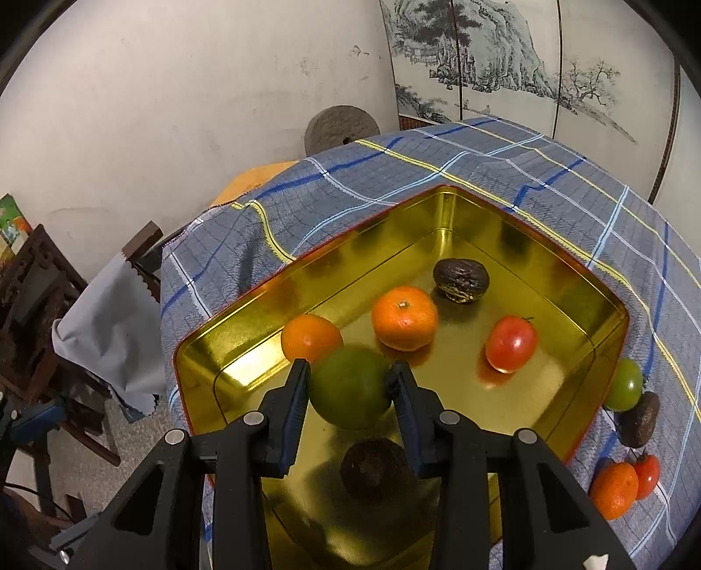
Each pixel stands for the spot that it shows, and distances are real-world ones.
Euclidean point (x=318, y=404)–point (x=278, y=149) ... 60.9 inches.
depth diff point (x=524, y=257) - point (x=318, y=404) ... 2.3 inches.
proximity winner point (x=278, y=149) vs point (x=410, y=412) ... Point (x=410, y=412).
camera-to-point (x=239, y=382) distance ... 6.8 inches.
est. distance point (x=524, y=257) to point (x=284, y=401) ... 7.3 inches.
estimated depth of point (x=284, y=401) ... 3.3 inches.
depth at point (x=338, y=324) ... 7.5 inches.
